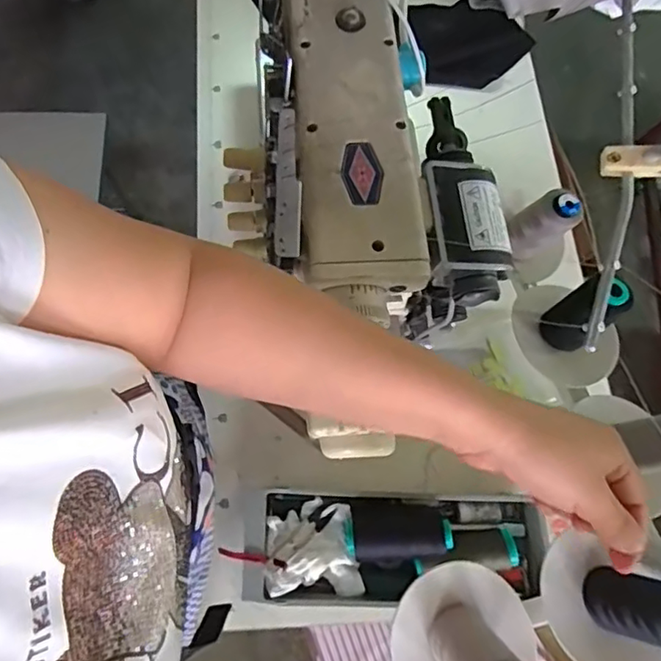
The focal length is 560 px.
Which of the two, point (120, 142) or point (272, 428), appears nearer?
point (272, 428)

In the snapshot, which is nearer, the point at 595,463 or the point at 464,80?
the point at 595,463

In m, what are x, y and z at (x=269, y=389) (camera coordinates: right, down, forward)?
(-0.041, 0.034, 0.360)

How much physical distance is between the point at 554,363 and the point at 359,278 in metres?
0.33

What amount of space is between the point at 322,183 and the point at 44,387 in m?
0.28

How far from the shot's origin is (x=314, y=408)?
1.208 ft

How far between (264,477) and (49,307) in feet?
1.68

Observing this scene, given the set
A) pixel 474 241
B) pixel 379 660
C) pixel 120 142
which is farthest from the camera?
pixel 120 142

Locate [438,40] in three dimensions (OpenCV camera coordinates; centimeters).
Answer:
(16.7, -46.1, 85.6)

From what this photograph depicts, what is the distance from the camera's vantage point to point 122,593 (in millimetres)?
283

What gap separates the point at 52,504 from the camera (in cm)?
24.1

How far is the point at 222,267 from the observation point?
35.2 cm

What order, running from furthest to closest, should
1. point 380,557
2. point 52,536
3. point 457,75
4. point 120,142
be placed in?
point 120,142 > point 457,75 > point 380,557 > point 52,536

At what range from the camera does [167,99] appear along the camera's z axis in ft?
5.79

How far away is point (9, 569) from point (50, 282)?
11.7 cm

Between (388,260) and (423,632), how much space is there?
1.060 feet

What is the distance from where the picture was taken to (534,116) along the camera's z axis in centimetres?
80.6

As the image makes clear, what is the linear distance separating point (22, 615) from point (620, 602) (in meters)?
0.46

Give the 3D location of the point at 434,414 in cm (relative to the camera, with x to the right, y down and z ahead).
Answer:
(6.0, 4.7, 36.4)

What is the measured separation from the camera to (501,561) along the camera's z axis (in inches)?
27.15

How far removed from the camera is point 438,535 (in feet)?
2.23

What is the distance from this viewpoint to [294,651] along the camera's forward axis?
4.411 feet

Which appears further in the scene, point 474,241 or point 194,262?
point 474,241
